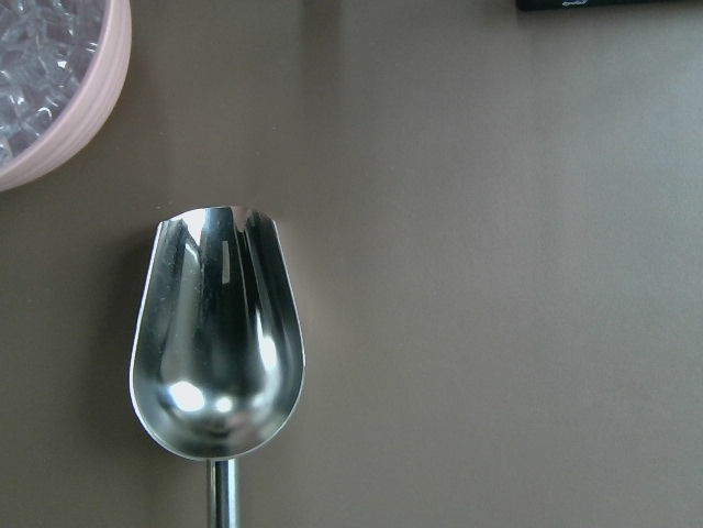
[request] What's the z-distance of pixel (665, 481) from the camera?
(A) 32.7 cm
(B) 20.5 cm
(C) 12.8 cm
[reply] (A)
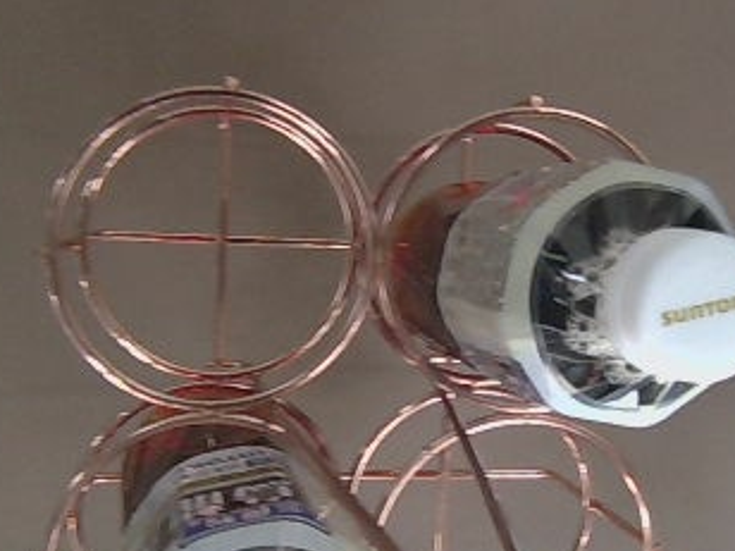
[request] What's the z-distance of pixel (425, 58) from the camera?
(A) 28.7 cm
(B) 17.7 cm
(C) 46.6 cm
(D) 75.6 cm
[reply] (C)
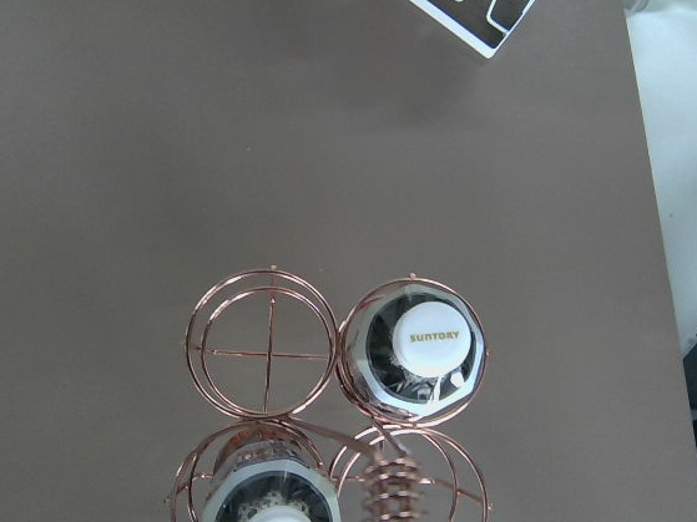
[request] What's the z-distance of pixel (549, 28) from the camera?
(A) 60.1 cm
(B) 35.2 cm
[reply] (A)
